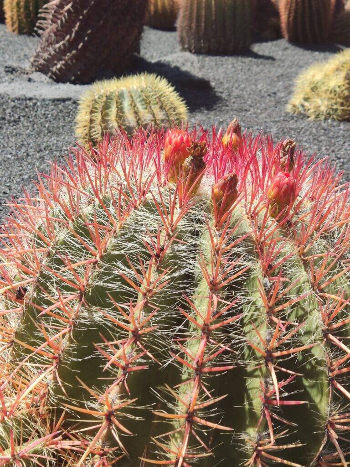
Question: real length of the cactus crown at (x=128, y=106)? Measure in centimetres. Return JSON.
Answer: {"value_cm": 38}

